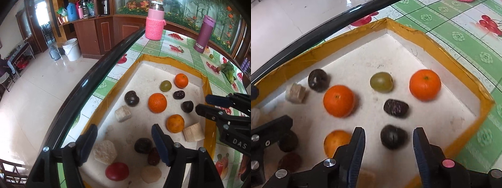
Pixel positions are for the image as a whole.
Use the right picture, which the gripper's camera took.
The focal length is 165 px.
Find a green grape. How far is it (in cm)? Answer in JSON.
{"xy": [380, 82], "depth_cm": 18.0}
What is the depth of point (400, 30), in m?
0.210
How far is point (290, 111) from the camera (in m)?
0.183
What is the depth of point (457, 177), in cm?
6.5
